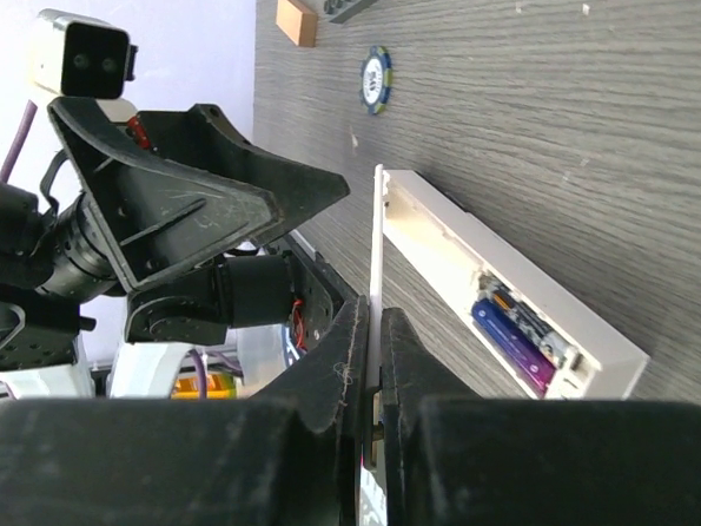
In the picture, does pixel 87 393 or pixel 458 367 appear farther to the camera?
pixel 87 393

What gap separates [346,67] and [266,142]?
24.5 cm

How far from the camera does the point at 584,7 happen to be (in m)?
0.161

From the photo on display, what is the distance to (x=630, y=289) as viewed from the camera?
0.152m

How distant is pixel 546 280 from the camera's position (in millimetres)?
175

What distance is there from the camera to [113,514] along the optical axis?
3.0 cm

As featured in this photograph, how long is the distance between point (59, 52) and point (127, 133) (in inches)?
2.05

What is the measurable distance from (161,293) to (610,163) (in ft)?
1.041

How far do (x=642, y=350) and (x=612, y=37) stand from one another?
3.84 inches

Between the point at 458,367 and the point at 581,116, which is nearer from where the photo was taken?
the point at 581,116

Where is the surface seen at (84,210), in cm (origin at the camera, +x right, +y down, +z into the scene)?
(-15.3, -3.0, 30.3)

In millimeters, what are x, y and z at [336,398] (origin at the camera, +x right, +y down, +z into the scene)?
(-2, 21, 81)

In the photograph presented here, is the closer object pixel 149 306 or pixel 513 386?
pixel 513 386

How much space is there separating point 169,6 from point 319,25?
0.327m

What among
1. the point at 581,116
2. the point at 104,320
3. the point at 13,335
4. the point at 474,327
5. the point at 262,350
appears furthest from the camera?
the point at 104,320

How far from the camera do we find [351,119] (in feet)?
1.141

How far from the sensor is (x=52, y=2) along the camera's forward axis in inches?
23.02

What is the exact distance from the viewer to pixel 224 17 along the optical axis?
25.53 inches

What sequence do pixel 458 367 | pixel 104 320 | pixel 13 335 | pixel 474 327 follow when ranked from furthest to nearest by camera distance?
pixel 104 320 > pixel 13 335 > pixel 458 367 > pixel 474 327

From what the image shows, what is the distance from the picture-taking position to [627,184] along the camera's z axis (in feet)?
0.494

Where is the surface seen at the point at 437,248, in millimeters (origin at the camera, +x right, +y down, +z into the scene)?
(37, -6, 211)

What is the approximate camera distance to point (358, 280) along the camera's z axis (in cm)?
35.3

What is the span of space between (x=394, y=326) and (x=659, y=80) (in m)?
0.104
